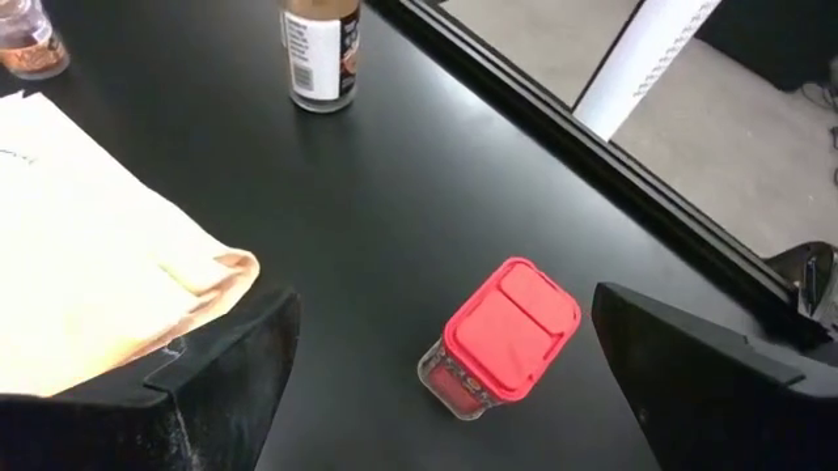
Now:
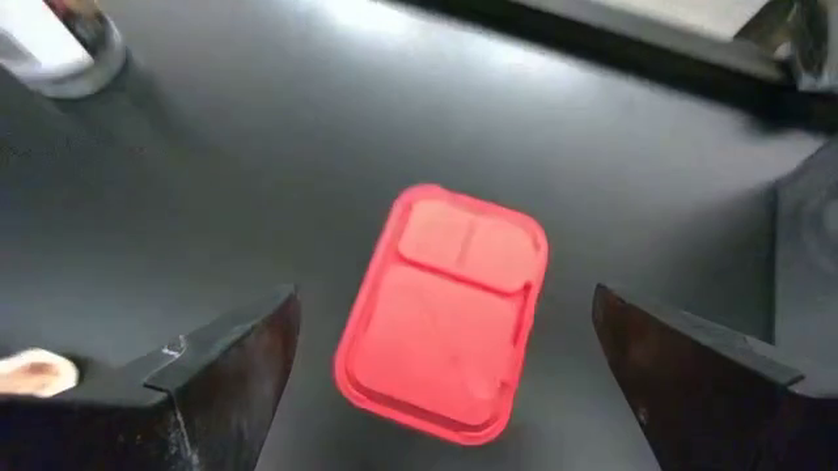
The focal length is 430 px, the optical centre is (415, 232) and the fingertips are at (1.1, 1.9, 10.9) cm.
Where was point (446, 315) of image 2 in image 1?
[514, 327]
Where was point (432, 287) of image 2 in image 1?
[512, 310]
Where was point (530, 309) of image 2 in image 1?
[559, 346]
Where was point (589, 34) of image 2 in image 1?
[652, 205]
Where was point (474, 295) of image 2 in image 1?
[532, 324]
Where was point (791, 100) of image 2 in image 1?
[790, 322]
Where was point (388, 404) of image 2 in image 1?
[466, 355]
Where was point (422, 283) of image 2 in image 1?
[507, 305]
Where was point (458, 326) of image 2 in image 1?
[518, 336]
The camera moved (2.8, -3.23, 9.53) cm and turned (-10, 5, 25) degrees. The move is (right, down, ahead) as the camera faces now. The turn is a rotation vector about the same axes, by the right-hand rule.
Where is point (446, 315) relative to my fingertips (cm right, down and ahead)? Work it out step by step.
Same point in image 1: (514, 327)
Lens distortion: small
Corrected for the turn = (514, 327) rotated by (10, -5, -25) degrees = (489, 211)
Disparity in y = 211 - 315 = -104 px
Pixels from centre = 211 - 232 = -21 px
Depth = (focal length * move down - pixels from centre * move ahead) / disparity = (430 * (-3.23) - (-21) * 9.53) / (-104) = (-1388.9 - (-200.13)) / (-104) = -1188.77 / (-104) = 11.4 cm
Right of the camera = (x - centre x) * depth / focal length = (446 - 415) * 11.4 / 430 = 0.8 cm
Down from the camera = (y - centre y) * depth / focal length = (315 - 232) * 11.4 / 430 = 2.2 cm
Offset = (right, down, depth) - fingertips = (0.8, 2.2, 11.4) - (1.1, 1.9, 10.9) = (-0.3, 0.3, 0.5) cm
Would the fingertips close on that exact spot? yes
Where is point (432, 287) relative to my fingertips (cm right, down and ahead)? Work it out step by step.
Same point in image 1: (512, 310)
Lens distortion: small
Corrected for the turn = (512, 310) rotated by (10, -5, -25) degrees = (481, 197)
Disparity in y = 197 - 287 = -90 px
Pixels from centre = 197 - 232 = -35 px
Depth = (focal length * move down - pixels from centre * move ahead) / disparity = (430 * (-3.23) - (-35) * 9.53) / (-90) = (-1388.9 - (-333.55)) / (-90) = -1055.35 / (-90) = 11.7 cm
Right of the camera = (x - centre x) * depth / focal length = (432 - 415) * 11.7 / 430 = 0.5 cm
Down from the camera = (y - centre y) * depth / focal length = (287 - 232) * 11.7 / 430 = 1.5 cm
Offset = (right, down, depth) - fingertips = (0.5, 1.5, 11.7) - (1.1, 1.9, 10.9) = (-0.6, -0.4, 0.8) cm
Would the fingertips close on that exact spot? maybe
